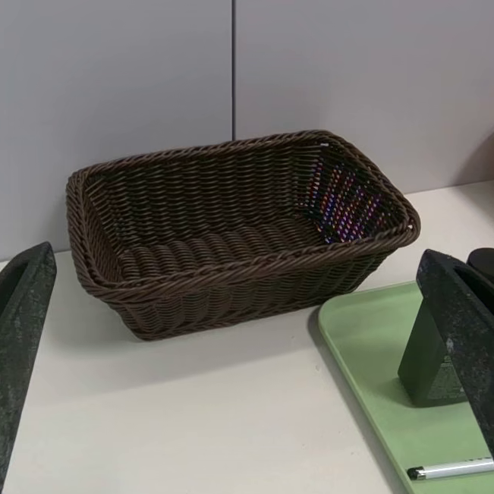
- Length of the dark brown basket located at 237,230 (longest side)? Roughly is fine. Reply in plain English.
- Best guess, 29 cm.
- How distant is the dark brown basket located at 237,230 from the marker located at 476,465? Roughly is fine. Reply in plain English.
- approx 33 cm
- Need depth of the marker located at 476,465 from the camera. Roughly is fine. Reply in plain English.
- About 34 cm from the camera.
